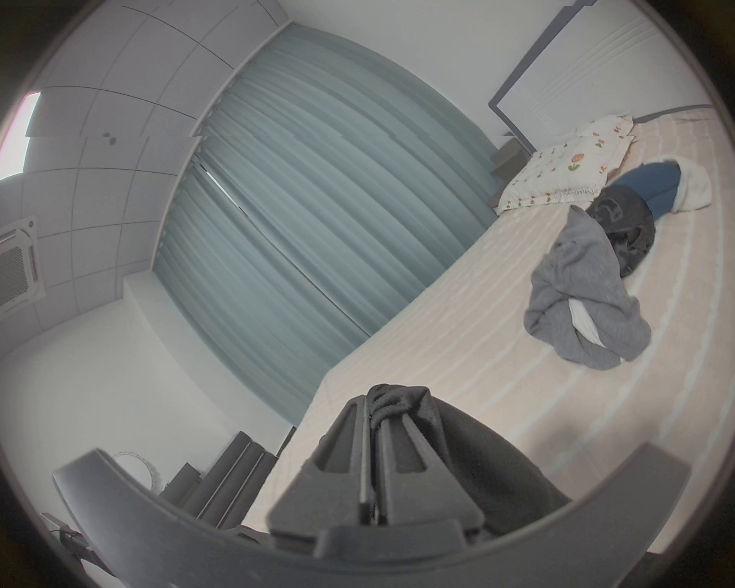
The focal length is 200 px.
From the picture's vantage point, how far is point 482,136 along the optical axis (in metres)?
1.053

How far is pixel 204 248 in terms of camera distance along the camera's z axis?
162.3 centimetres

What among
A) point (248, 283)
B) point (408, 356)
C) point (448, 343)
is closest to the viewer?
point (448, 343)

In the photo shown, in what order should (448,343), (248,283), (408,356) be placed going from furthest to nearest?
1. (248,283)
2. (408,356)
3. (448,343)

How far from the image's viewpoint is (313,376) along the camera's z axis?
5.937ft

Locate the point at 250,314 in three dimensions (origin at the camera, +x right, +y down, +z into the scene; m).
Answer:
(-1.114, 0.194, 1.730)

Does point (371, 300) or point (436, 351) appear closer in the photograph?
point (436, 351)

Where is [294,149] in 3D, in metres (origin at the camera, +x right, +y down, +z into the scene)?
(-0.557, -1.119, 1.264)

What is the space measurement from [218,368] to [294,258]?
169.7 centimetres

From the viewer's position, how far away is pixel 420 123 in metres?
1.102

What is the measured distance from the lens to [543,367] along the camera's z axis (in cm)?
24.0

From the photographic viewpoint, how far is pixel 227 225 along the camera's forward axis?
151.8cm

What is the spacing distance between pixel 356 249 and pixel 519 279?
3.653ft

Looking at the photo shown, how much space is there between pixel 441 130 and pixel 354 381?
5.475ft

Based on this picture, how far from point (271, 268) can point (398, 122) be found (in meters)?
1.496

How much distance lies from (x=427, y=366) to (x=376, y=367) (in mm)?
317

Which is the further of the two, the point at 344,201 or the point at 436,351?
the point at 344,201

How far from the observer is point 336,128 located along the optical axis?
3.886 ft

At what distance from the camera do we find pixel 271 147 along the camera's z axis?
127.8 cm

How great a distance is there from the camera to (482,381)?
1.084 feet

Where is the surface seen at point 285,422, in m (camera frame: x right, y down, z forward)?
(-1.001, 1.572, 2.087)

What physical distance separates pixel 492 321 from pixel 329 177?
1.382 metres

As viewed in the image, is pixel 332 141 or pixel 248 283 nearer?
pixel 332 141
